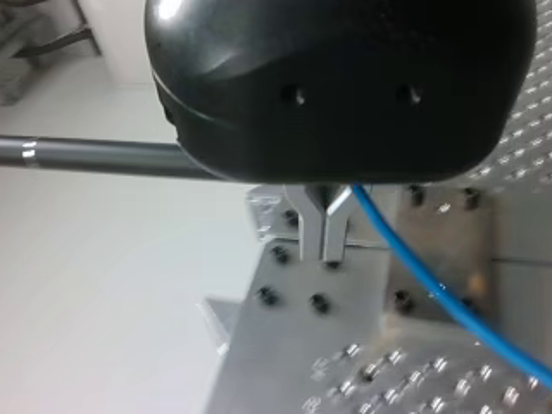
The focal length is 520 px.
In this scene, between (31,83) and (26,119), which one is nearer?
(26,119)

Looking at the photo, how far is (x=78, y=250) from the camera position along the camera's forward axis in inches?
52.22

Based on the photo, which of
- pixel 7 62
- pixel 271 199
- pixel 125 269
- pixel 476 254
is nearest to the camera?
pixel 476 254

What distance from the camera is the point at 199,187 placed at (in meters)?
1.427

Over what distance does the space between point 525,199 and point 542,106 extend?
9.5 centimetres

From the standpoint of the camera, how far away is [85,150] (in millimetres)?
458

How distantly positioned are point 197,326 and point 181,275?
0.152m

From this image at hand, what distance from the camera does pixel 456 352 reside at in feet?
0.799

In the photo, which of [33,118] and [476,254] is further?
[33,118]

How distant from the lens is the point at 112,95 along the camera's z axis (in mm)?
1822

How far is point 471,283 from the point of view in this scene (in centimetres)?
26.4

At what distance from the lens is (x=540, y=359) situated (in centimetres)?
23.4

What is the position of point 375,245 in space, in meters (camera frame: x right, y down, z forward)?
(0.056, 0.022, 0.297)

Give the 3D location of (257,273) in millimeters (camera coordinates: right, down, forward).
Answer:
(-10, 38, 297)

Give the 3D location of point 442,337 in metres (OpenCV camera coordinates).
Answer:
(0.080, 0.063, 0.250)

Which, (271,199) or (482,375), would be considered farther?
(271,199)

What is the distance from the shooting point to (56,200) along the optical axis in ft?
4.848

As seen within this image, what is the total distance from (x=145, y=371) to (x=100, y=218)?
0.497m

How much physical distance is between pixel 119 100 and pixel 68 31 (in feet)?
1.398

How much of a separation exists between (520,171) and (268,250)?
6.38 inches

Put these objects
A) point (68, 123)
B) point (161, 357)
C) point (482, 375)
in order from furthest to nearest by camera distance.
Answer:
point (68, 123) → point (161, 357) → point (482, 375)

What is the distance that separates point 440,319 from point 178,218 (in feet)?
3.767

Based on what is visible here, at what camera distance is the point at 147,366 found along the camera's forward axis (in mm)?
1064
